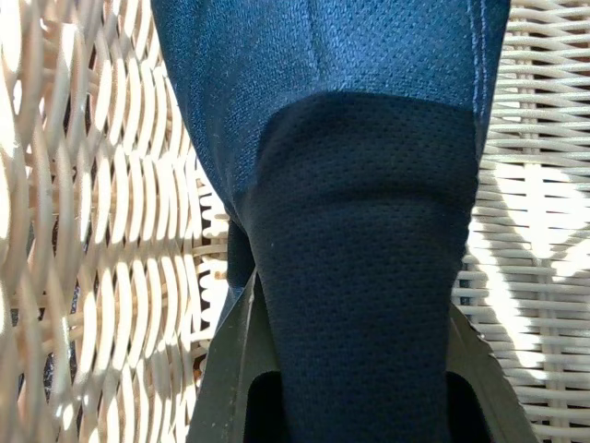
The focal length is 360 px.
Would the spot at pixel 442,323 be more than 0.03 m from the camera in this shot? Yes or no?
Yes
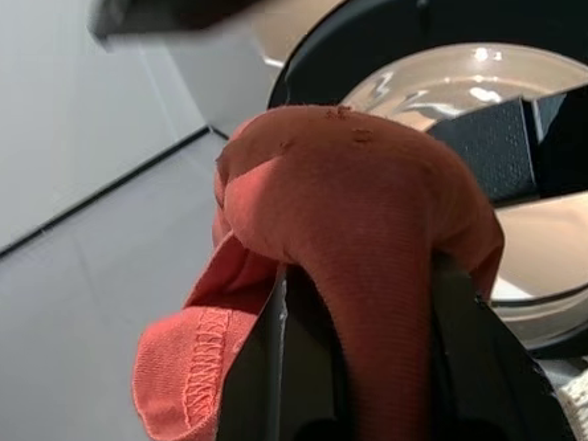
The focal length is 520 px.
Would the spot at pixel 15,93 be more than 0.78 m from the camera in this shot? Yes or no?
Yes
